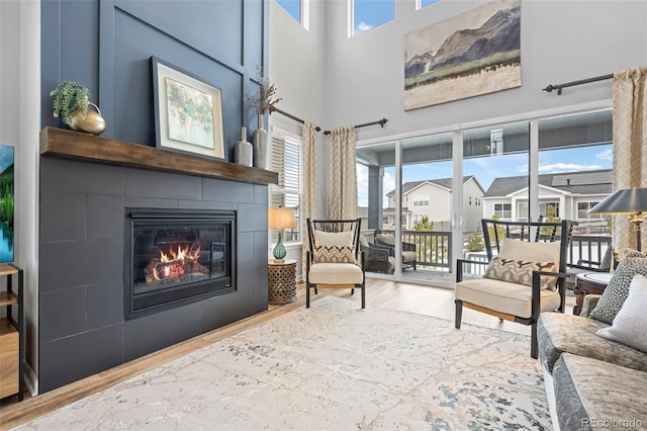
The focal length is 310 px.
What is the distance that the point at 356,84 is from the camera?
5.16 m

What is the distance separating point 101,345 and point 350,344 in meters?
1.74

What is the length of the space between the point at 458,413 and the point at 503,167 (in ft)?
11.2

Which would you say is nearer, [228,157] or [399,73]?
[228,157]

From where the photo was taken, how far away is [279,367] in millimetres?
2105

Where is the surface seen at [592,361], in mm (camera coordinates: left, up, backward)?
(-1147, -622, -1337)

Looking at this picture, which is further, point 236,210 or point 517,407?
point 236,210

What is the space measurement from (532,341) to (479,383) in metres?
0.71

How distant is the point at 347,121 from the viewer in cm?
523

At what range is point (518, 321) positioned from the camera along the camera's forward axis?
238cm

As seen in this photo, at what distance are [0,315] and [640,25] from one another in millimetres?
6133

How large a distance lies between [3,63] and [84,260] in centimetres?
146

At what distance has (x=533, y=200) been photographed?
153 inches

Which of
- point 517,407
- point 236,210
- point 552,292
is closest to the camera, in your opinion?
point 517,407

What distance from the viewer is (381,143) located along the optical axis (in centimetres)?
495

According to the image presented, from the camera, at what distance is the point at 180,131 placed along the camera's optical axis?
8.61ft

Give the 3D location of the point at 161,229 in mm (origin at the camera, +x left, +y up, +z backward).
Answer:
(1295, -109, -2506)

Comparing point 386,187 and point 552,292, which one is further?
point 386,187

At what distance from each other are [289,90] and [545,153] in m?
3.48

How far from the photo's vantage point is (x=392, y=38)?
487 centimetres

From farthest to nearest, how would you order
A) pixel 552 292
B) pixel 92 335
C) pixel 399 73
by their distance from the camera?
pixel 399 73, pixel 552 292, pixel 92 335

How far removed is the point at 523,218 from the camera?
3.97 m

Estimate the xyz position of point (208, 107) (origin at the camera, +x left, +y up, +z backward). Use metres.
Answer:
(1.06, 0.99, -2.89)
